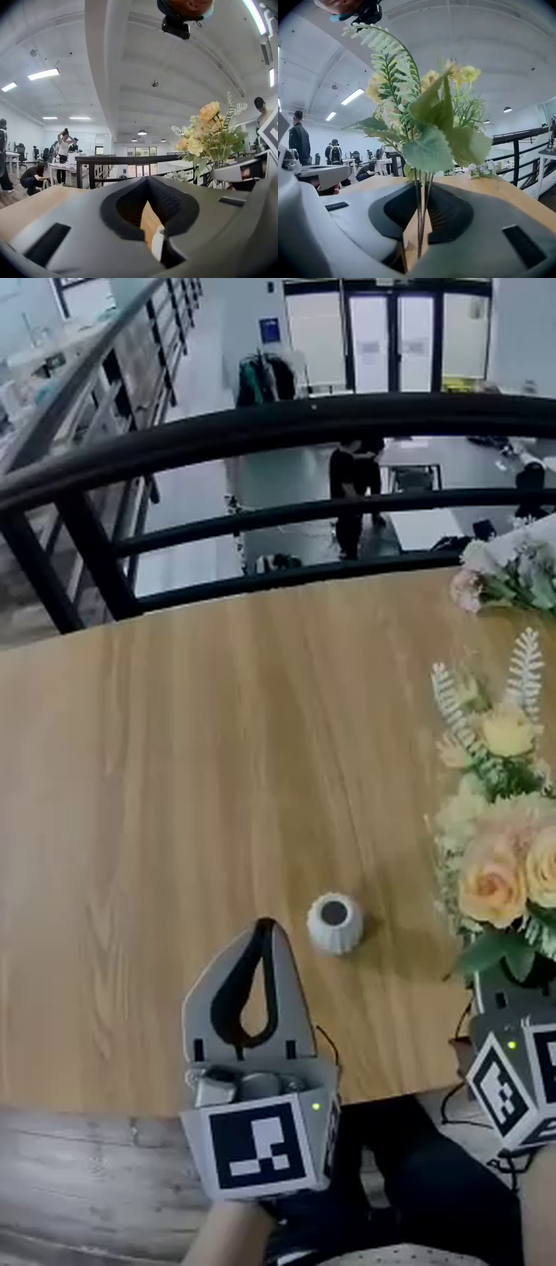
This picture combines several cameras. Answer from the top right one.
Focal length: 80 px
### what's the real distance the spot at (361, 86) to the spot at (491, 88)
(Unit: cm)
622.0

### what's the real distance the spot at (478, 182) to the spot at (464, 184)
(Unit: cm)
9.6

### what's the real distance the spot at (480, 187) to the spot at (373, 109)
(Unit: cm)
579.3

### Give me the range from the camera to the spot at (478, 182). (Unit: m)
0.423

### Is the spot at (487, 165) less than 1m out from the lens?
yes

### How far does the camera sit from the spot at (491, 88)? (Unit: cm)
289.9

